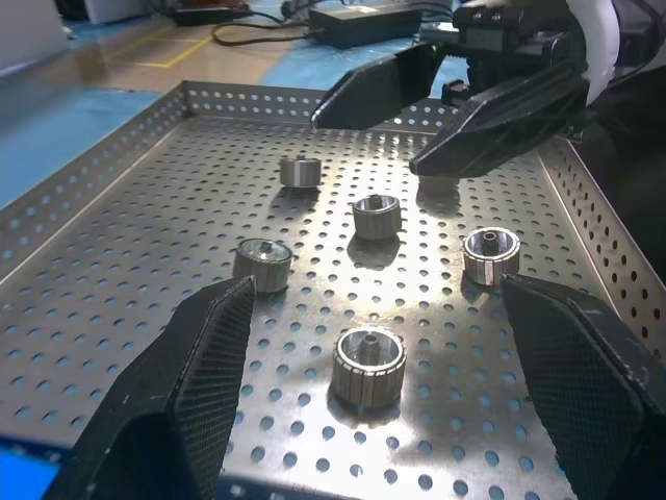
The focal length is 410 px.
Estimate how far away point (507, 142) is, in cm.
15.2
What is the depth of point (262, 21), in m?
0.874
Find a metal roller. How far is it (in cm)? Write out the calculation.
Pixel: (491, 249)
Edges: (491, 227), (491, 284)
Apparent span = 284 - 227 = 57 px
Actual span ≈ 3.9 cm
Distance from the camera = focal length · actual span / apparent span = 410 · 3.9 / 57 = 28.1 cm
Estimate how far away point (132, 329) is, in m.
0.241
